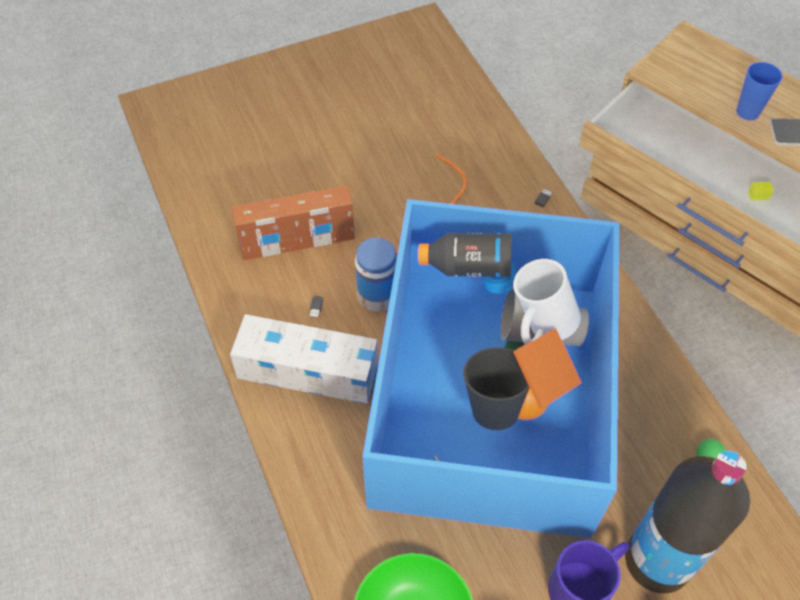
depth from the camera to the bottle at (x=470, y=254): 1.26m.
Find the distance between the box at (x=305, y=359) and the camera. 1.28m.
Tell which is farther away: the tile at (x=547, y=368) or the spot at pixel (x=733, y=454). The tile at (x=547, y=368).
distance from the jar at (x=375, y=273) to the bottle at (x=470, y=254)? 0.15m.
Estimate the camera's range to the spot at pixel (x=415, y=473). 1.11m.
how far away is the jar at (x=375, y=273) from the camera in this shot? 1.32m.
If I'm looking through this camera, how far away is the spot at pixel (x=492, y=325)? 1.39m.
